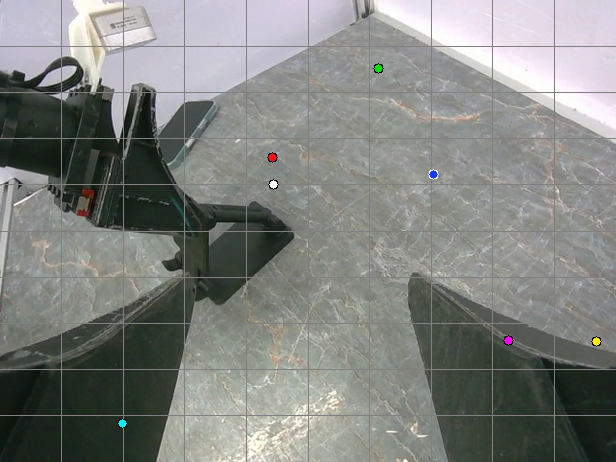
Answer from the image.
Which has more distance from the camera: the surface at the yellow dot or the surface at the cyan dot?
The surface at the yellow dot.
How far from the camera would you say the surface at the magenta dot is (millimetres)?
84 mm.
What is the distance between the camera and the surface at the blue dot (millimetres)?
421 mm.
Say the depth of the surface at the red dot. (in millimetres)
512 mm.
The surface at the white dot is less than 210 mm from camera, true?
No.
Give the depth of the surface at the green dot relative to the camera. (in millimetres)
570 mm.
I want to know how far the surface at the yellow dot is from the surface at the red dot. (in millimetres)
398 mm.
